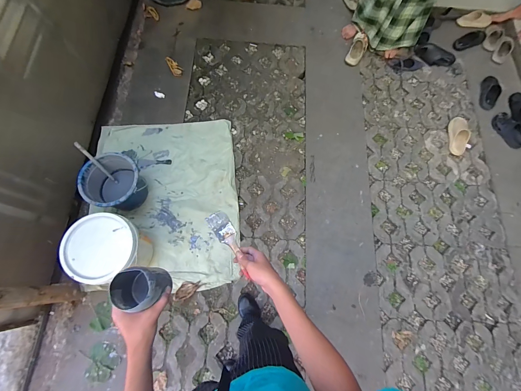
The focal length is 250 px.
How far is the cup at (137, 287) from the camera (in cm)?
49.0
